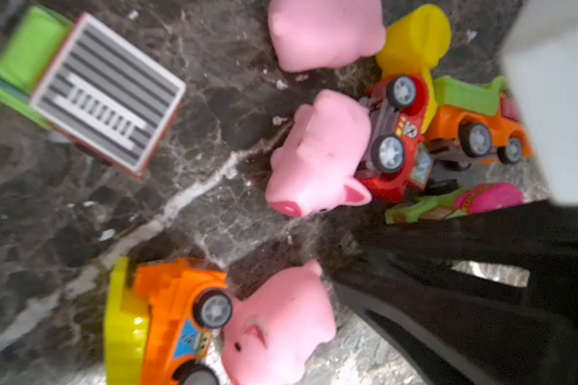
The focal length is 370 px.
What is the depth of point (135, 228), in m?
0.132
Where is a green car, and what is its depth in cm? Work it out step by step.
Pixel: (43, 29)
Edge pixels: (16, 110), (59, 14)
Size in the image = sqrt((59 - 16)^2 + (110 - 14)^2) = 105 px
True size: about 2.8 cm
Distance = focal length * true size / size in the image = 370 * 2.8 / 105 = 9.9 cm
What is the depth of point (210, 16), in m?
0.136
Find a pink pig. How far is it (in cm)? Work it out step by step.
Pixel: (276, 327)
Edge pixels: (222, 350), (332, 310)
Size in the image = sqrt((332 - 222)^2 + (350 - 310)^2) = 117 px
True size: about 4.1 cm
Distance = focal length * true size / size in the image = 370 * 4.1 / 117 = 13.0 cm
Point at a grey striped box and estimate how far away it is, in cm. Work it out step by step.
Pixel: (105, 95)
Edge pixels: (80, 142), (139, 49)
Size in the image = sqrt((139 - 80)^2 + (142 - 49)^2) = 110 px
True size: about 2.7 cm
Distance = focal length * true size / size in the image = 370 * 2.7 / 110 = 9.1 cm
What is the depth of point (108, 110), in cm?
9.1
